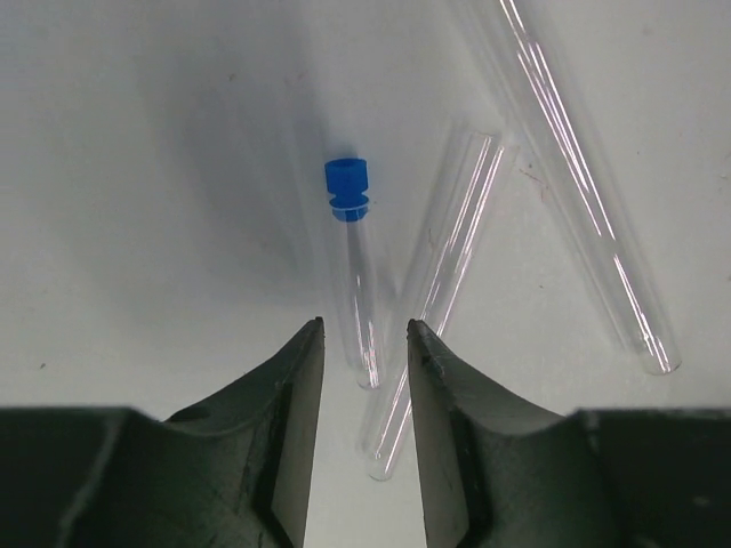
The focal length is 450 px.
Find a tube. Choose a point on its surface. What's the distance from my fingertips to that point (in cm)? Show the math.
Where the fingertips would meet: pixel (363, 330), depth ≈ 14.9 cm
Tube: pixel (500, 37), depth ≈ 12.2 cm
Forward = object depth - fingertip depth = 12.2 - 14.9 = -2.7 cm
Right of the fingertips ≈ 3.8 cm
Down from the fingertips ≈ -8.4 cm
Distance = sqrt(forward^2 + right^2 + down^2) = sqrt((-2.7)^2 + 3.8^2 + (-8.4)^2) = 9.6 cm
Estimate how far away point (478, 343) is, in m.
0.172
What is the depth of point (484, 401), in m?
0.079
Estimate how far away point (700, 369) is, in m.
0.186
